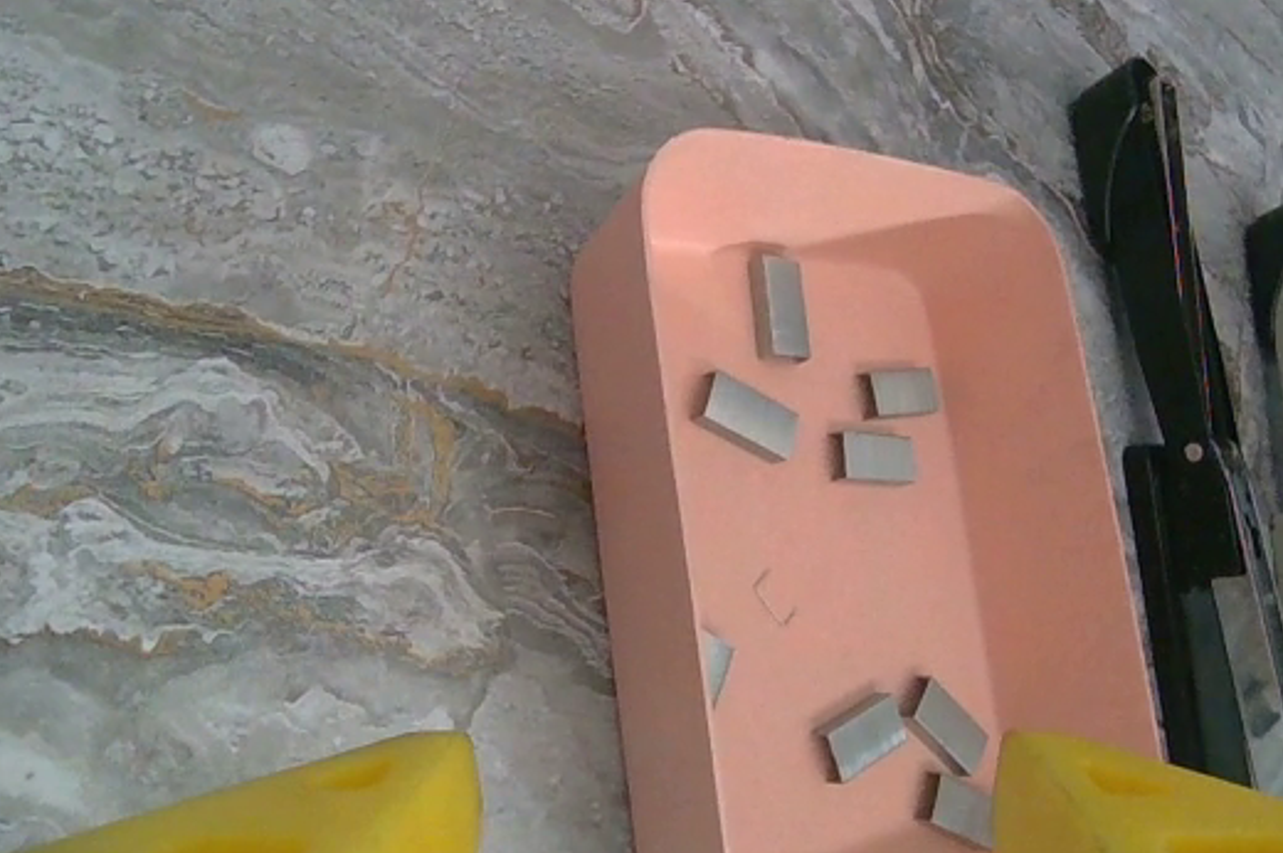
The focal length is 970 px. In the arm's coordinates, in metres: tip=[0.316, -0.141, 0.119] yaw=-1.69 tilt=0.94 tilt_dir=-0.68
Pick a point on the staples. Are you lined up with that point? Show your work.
Staples: at (748, 415)
Going straight down, the gripper lands at: (397, 758)
Error right in the image ≈ 0.073 m
Error up in the image ≈ 0.077 m
Image right, in the arm's axes = (cos(yaw), sin(yaw)) = (cos(-1.69), sin(-1.69)) = (-0.119, -0.993)
Image up, in the arm's axes = (-sin(yaw), cos(yaw)) = (0.993, -0.119)
Move = error right × image right + error up × image up = 0.073 × (-0.119, -0.993) + 0.077 × (0.993, -0.119) = (0.068, -0.082) m
Goal = tip + move = (0.316, -0.141) + (0.068, -0.082) = (0.384, -0.223) m
Length of the move = √(0.068² + (-0.082)²) = 0.107 m
Lined up (within 0.02 m)? 0.107 ≥ 0.02, so no
